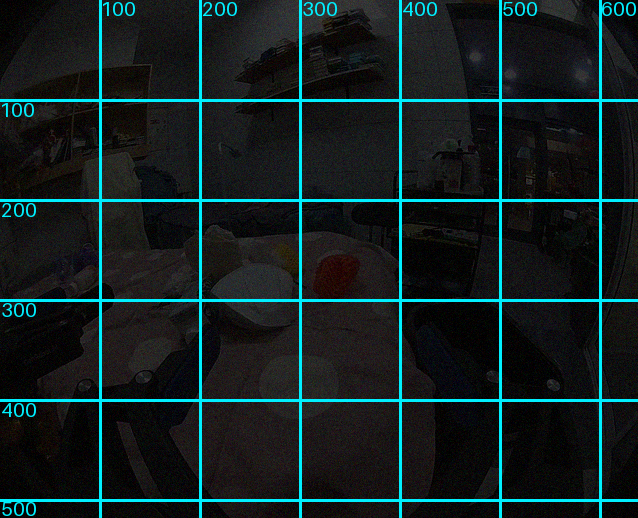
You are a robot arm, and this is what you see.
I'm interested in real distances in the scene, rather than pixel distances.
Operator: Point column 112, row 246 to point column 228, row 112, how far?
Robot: 1.65 m
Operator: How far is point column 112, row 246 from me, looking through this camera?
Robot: 1.20 m
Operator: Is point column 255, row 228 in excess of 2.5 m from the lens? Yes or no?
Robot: no
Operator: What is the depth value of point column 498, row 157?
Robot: 3.09 m
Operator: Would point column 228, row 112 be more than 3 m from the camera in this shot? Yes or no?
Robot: no
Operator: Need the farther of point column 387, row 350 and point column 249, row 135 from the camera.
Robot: point column 249, row 135
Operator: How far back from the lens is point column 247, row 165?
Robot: 2.04 m
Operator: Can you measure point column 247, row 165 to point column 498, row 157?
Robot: 3.92 m
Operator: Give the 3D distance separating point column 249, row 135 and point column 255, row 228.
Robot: 1.32 m
